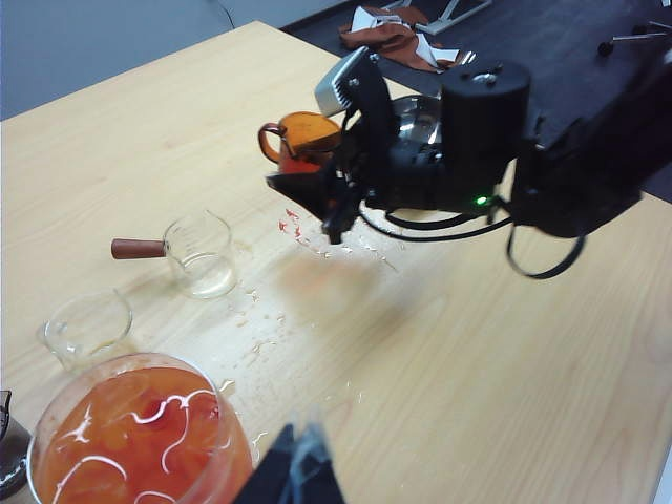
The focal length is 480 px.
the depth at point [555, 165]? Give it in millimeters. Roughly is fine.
332 millimeters from the camera.
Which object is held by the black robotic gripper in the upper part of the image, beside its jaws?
An amber cup with a handle
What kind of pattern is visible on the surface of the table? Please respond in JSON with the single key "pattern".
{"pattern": "wood grain"}
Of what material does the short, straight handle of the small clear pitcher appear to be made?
Reddish-brown wood
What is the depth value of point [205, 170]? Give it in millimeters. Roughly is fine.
The depth is 579 millimeters.
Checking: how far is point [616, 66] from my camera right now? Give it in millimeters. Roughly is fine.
2661 millimeters.
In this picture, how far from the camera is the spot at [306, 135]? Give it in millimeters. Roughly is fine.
Approximately 406 millimeters.
